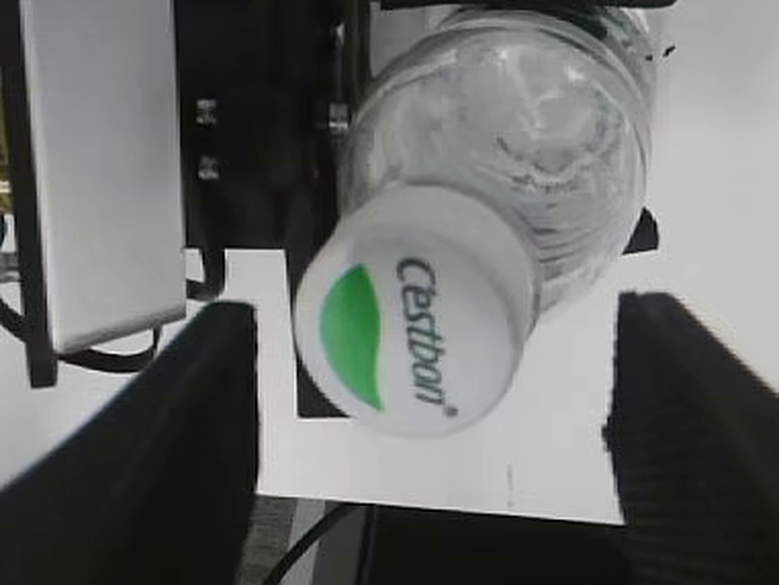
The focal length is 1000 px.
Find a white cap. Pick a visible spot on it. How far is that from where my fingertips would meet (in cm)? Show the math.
Where the fingertips would meet: at (437, 369), depth ≈ 12.1 cm
White cap: at (416, 299), depth ≈ 12.9 cm
Ahead = object depth − fingertip depth = 12.9 − 12.1 = 0.8 cm
Right of the fingertips ≈ -0.3 cm
Down from the fingertips ≈ -0.7 cm
Straight-line distance = √(ahead² + right² + down²) = √(0.8² + (-0.3)² + (-0.7)²) = 1.1 cm
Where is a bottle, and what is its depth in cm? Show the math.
Location: (497, 146)
Edge pixels: (340, 166), (617, 255)
Size in the image = √((617 − 340)² + (255 − 166)²) = 291 px
Actual size ≈ 5.8 cm
Distance = focal length × actual size / size in the image = 1000 × 5.8 / 291 = 19.9 cm
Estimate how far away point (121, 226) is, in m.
0.159
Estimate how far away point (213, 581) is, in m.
0.101
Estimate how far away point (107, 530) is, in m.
0.073
